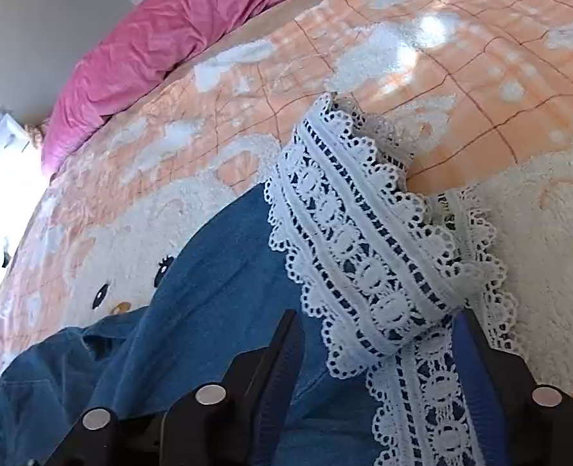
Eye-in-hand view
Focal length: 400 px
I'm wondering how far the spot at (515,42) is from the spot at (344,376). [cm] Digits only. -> 26.5
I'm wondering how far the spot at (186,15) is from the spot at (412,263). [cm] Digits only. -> 86.0
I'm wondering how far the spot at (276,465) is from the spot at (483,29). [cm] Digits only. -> 33.4
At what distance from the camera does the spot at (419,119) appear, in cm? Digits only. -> 25.4
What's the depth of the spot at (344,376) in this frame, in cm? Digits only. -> 16.0
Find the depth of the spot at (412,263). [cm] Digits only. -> 14.4
